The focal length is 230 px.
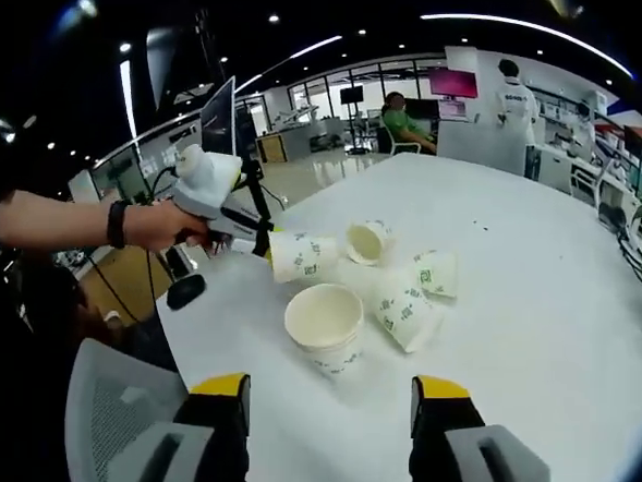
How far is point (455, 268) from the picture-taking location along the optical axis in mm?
264

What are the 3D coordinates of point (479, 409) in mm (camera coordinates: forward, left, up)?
(151, -171, -176)

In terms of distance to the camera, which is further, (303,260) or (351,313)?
(303,260)

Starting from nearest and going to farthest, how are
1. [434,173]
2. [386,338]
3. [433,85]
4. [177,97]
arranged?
1. [386,338]
2. [434,173]
3. [433,85]
4. [177,97]

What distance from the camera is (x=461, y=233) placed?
41.7cm

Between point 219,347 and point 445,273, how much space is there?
1.128 ft

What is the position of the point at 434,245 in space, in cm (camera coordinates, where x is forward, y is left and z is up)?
(40.2, -21.7, -0.6)

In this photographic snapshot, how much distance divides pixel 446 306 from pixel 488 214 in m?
0.345

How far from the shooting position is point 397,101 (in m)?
1.864

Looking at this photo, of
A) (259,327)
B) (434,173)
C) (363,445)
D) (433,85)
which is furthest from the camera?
(433,85)

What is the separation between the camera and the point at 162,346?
529 mm

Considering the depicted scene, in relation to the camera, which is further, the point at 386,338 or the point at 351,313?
the point at 386,338

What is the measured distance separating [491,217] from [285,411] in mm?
581

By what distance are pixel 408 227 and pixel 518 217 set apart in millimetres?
325

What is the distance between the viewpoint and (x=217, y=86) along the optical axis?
394.3 cm

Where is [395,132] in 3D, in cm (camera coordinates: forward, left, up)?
(195.3, -69.5, 106.2)

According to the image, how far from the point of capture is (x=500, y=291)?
0.274m

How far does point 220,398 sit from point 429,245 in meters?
0.421

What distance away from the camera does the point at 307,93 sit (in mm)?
4998

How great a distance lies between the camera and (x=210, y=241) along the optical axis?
274 mm

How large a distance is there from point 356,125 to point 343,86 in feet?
4.223

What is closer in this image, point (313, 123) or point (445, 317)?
point (445, 317)

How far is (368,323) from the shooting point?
11.47 inches
